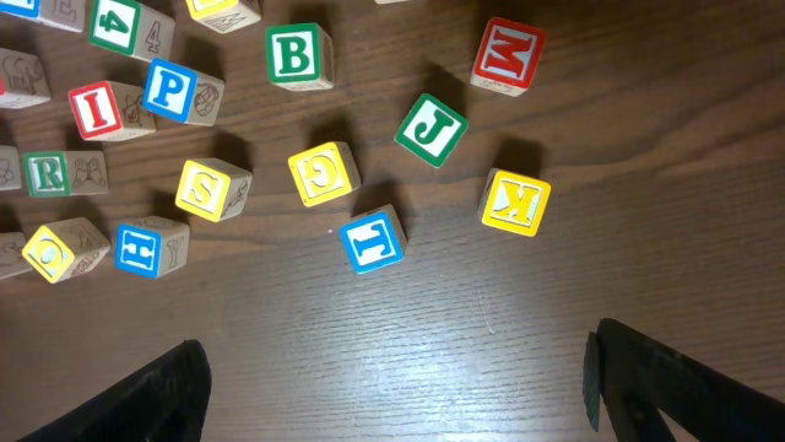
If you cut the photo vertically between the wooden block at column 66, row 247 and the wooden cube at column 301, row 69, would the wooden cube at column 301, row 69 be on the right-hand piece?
yes
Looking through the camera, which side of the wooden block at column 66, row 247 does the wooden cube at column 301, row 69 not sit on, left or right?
left
